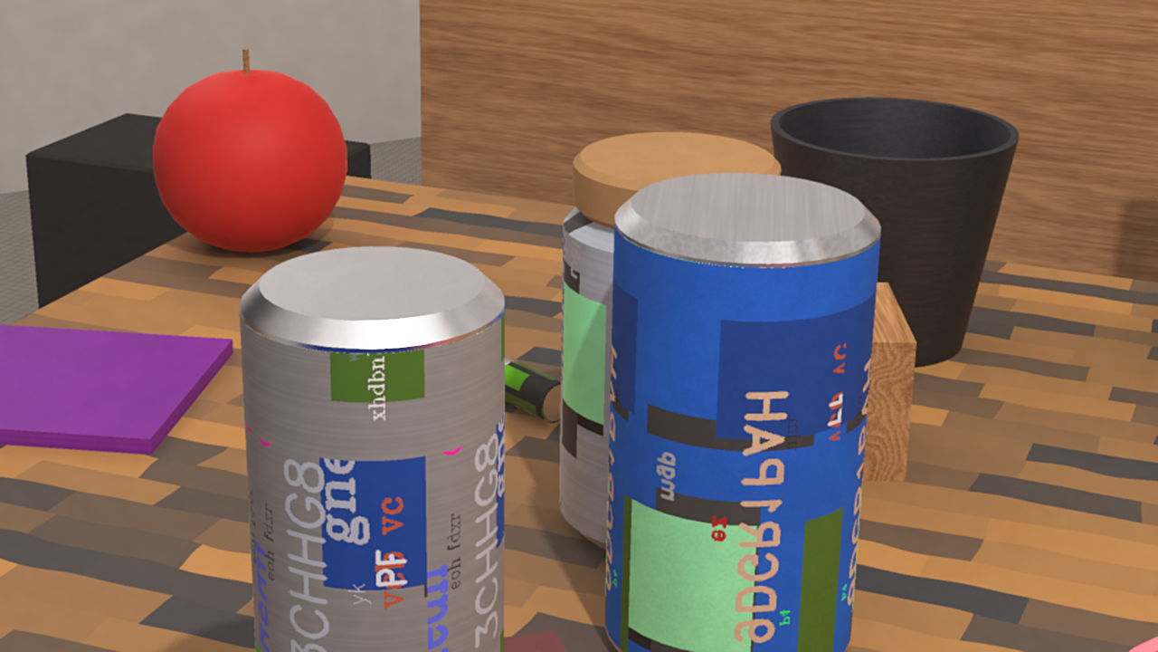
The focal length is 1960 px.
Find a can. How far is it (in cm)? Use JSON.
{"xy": [737, 414], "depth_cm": 46.9}
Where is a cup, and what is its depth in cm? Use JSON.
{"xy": [911, 196], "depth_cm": 67.9}
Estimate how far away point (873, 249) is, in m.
0.47
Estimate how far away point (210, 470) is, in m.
0.62
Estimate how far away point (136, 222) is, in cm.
253.2
